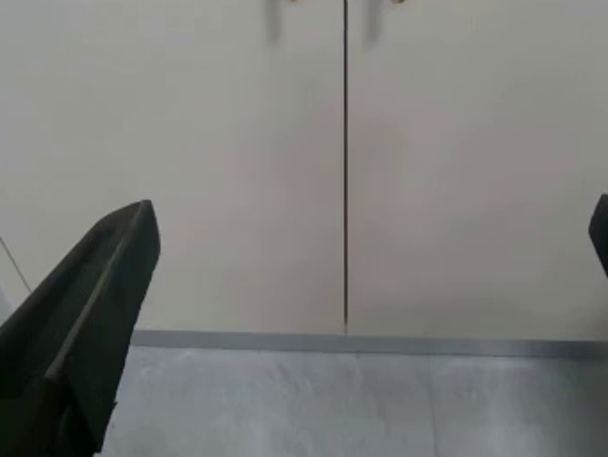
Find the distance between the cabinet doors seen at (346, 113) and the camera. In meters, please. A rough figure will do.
0.51 m.
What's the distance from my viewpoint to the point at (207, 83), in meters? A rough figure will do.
0.50 m.
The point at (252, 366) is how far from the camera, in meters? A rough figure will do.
0.85 m.
